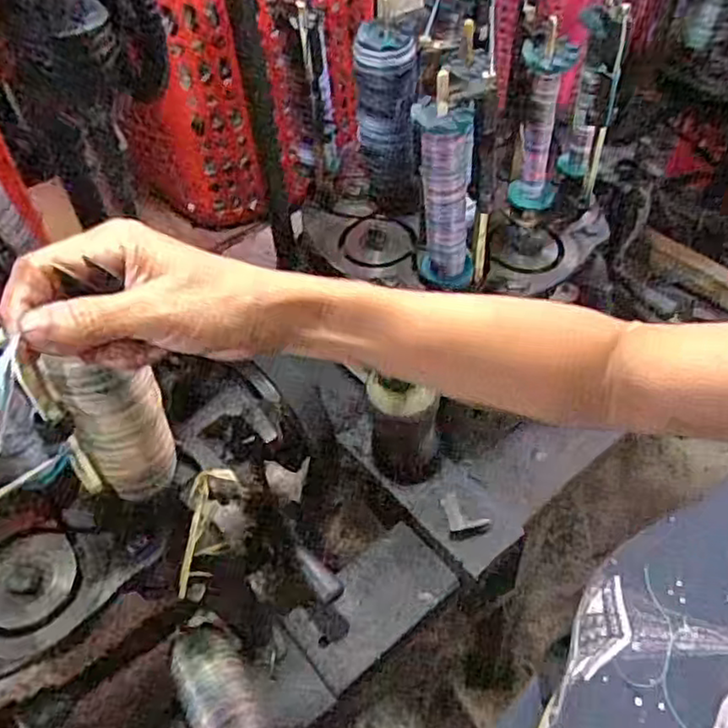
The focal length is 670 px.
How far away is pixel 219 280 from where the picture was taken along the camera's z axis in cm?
30.4

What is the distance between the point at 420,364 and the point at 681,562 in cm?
15.7

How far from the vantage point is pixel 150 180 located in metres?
0.839

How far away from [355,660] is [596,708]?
0.375 m

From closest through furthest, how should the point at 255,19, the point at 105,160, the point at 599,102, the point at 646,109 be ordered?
1. the point at 599,102
2. the point at 255,19
3. the point at 105,160
4. the point at 646,109

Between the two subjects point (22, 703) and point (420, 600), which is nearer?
point (22, 703)

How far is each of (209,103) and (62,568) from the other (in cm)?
51.6

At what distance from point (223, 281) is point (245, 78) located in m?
0.526

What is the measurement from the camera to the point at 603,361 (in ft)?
1.204

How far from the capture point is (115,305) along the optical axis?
0.283m

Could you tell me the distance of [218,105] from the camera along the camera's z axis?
2.509 ft

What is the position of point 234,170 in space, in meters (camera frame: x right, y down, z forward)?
(-0.156, -0.237, 0.831)

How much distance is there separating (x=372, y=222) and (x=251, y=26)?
0.808ft

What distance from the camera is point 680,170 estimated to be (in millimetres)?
980

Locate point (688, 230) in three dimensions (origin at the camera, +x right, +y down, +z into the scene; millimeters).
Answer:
(538, -222, 1069)

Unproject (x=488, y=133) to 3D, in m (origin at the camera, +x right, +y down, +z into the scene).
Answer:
(0.118, -0.217, 0.622)

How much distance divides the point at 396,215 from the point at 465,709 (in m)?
0.865

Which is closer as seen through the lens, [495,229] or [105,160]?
[495,229]

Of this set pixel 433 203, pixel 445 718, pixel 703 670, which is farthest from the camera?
pixel 445 718

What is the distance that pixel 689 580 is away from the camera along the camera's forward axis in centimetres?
26.9

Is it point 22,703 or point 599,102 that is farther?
point 599,102

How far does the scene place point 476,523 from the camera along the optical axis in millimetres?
630

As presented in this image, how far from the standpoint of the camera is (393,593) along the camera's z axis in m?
0.640
